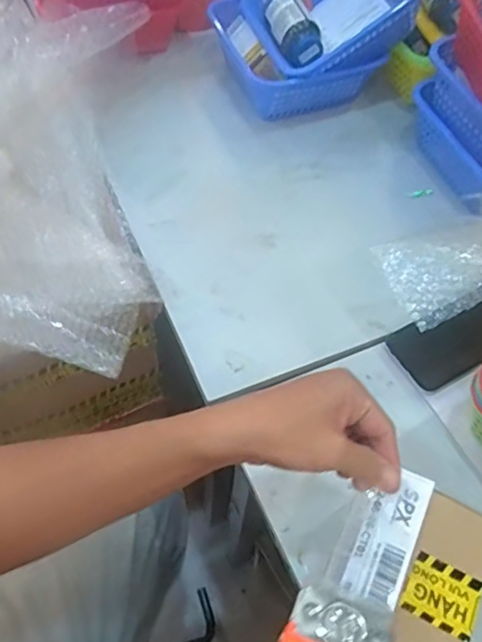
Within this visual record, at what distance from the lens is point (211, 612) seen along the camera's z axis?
111.3 cm

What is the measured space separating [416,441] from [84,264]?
41.2 centimetres

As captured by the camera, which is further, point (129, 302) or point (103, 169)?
point (103, 169)

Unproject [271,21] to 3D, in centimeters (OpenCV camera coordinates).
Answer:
(4.8, -46.6, 88.9)

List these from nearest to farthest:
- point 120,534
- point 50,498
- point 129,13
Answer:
1. point 50,498
2. point 120,534
3. point 129,13

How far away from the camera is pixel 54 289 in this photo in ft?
2.04

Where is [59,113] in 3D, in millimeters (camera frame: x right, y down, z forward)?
(-242, -275, 750)

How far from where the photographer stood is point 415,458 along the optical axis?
1.892ft

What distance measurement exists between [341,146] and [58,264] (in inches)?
18.38

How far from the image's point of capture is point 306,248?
73.6 cm

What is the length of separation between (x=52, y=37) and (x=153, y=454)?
0.64 m

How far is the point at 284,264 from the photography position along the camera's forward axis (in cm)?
72.3

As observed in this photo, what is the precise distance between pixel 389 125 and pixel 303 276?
1.080ft

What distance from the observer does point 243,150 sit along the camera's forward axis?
0.83m

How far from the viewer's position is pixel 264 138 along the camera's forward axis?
850 mm

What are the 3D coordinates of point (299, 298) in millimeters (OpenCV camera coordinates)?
(73, -28, 695)

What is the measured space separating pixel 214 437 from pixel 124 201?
0.45 metres

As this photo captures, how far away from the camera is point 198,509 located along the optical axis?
3.923ft

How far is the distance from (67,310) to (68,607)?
310 mm

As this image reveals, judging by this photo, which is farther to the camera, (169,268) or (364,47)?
(364,47)

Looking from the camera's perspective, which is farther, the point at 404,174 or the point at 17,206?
the point at 404,174

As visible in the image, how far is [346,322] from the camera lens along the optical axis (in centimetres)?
67.6

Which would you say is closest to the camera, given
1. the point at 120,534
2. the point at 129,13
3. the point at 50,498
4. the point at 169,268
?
the point at 50,498
